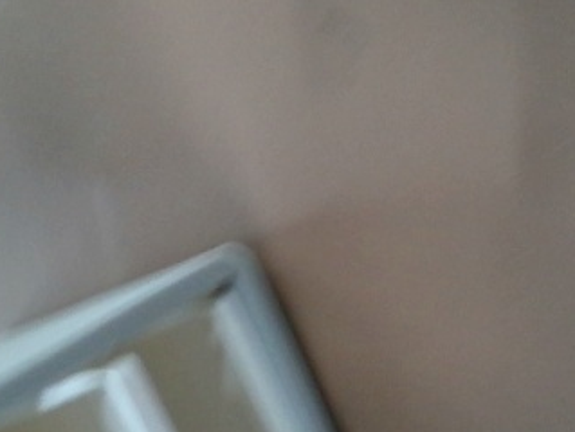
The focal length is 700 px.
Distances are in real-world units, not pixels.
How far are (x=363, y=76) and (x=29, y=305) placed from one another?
356 millimetres

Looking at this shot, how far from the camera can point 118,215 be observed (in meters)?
0.391

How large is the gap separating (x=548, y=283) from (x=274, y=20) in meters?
0.138

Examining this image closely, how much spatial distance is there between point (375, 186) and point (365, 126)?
23mm

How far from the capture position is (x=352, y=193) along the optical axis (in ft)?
0.913

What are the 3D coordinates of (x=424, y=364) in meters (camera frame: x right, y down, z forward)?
(0.054, 0.060, 0.281)

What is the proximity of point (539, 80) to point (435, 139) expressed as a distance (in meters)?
0.040

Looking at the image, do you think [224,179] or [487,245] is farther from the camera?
[224,179]

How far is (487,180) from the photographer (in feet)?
0.787

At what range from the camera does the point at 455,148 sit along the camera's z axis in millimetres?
244

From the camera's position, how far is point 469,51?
23.0 cm

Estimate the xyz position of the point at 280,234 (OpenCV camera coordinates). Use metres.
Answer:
(-0.004, 0.009, 0.311)

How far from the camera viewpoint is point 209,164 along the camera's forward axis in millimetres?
327

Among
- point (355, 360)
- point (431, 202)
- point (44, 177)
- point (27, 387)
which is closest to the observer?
point (27, 387)

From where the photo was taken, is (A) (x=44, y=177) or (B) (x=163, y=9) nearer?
(B) (x=163, y=9)

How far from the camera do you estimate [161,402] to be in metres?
0.285

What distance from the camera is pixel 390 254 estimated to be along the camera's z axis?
27.6cm

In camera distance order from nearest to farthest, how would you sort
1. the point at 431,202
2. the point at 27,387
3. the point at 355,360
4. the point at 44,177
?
the point at 27,387 → the point at 431,202 → the point at 355,360 → the point at 44,177

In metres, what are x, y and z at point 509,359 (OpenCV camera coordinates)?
(0.079, 0.052, 0.256)

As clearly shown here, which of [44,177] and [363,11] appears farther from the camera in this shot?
[44,177]

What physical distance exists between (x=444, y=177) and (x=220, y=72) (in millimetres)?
109

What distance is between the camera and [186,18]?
306mm

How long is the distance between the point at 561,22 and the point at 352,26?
0.071 meters
